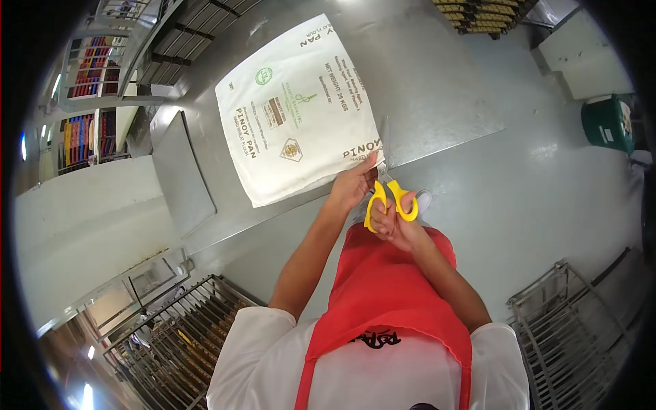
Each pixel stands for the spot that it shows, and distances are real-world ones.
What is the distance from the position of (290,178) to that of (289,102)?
0.668 feet

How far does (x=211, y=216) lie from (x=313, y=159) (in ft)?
1.540

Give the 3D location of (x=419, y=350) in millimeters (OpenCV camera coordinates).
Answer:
(95, 157, 198)

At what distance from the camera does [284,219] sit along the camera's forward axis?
1416 mm

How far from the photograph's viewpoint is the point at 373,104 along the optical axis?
423 mm

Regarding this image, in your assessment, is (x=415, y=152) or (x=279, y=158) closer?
(x=415, y=152)

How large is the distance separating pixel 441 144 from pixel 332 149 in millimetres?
255

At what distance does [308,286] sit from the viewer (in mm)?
414

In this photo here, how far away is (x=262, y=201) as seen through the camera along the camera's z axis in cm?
54.9

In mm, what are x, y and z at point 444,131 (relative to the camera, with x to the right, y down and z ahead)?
(240, -194, 402)

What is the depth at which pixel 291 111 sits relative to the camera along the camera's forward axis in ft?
1.564

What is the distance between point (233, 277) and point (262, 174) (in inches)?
86.91

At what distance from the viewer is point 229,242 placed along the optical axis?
1.887 meters

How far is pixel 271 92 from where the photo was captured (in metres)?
0.474

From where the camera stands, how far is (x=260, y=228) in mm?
1554

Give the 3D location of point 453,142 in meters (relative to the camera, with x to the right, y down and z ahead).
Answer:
(0.261, -0.169, 0.405)

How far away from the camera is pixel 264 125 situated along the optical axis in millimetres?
508

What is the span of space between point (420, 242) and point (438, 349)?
8.82 inches

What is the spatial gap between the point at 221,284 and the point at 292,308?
2.419m
